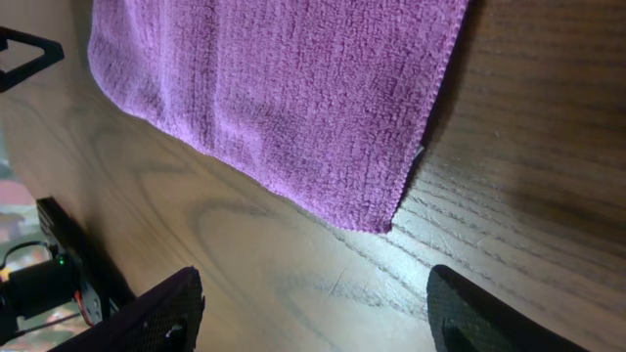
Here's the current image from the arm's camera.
sensor-to-spot at pixel x=329, y=255 distance (centimeters)	17
further back: the spot at pixel x=177, y=260 or the spot at pixel x=409, y=92	spot at pixel x=177, y=260
depth at the spot at pixel x=373, y=223 (centimeters)	14
depth of the spot at pixel x=562, y=313 (centimeters)	11
larger camera distance the spot at pixel x=335, y=37 or the spot at pixel x=31, y=149	spot at pixel x=31, y=149
